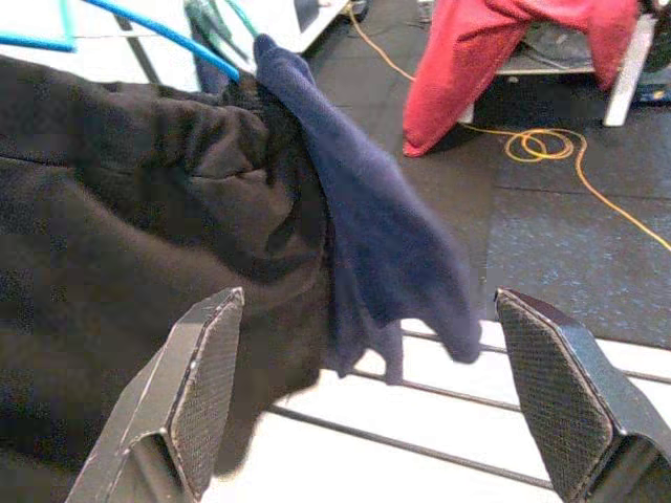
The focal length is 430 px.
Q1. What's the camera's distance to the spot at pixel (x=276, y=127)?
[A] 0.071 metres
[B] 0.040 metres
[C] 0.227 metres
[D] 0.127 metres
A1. [C]

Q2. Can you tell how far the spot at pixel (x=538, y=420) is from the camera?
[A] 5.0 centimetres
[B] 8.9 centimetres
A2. [B]

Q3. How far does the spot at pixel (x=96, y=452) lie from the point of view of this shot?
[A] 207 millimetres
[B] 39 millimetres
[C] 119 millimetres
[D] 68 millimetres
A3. [D]

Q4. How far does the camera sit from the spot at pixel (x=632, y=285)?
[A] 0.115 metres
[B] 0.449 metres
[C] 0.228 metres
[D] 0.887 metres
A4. [D]

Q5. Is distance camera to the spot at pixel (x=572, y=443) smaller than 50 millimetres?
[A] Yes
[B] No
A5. [B]

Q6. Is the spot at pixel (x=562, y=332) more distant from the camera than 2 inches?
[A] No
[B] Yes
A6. [B]

